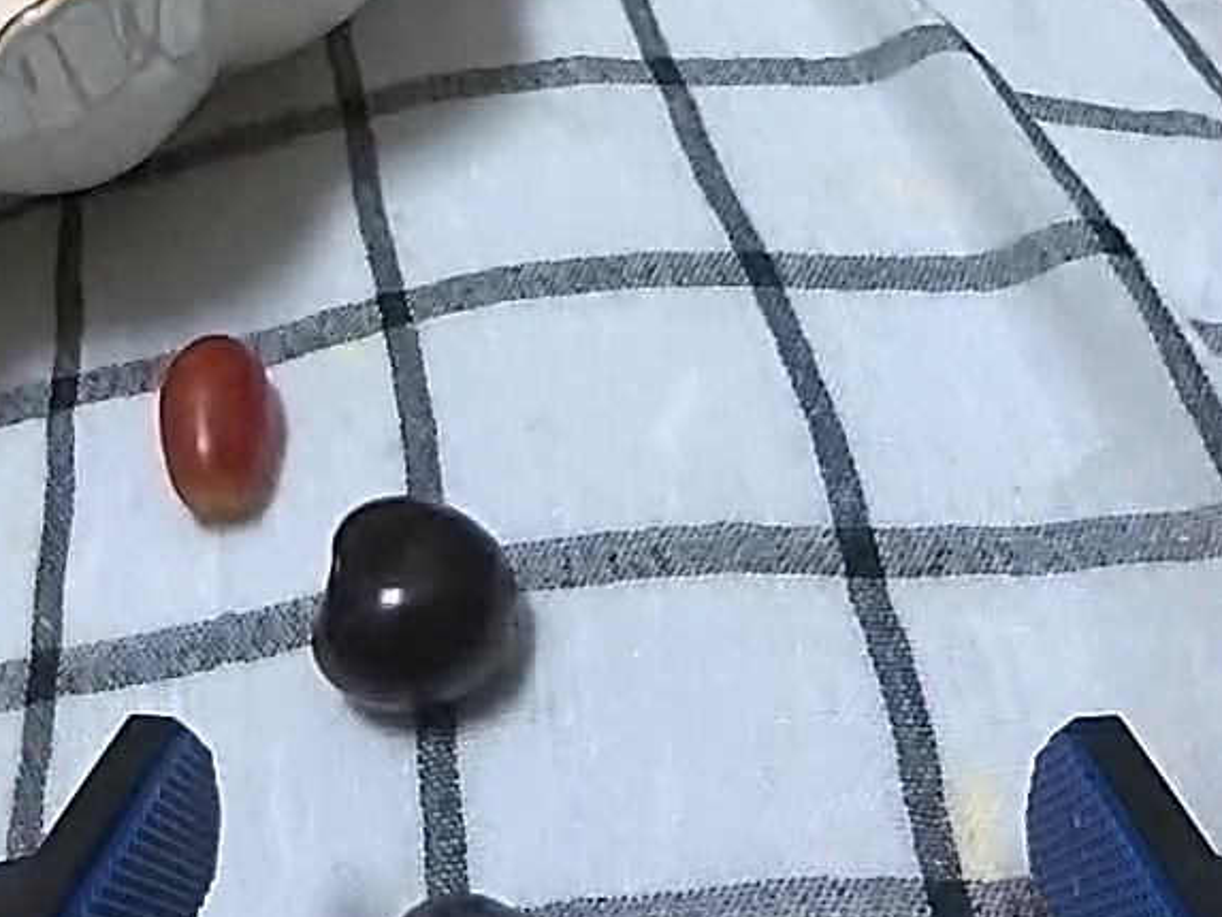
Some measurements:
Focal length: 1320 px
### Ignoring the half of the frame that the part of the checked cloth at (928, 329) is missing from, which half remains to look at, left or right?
right

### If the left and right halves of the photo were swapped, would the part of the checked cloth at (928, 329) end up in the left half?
yes

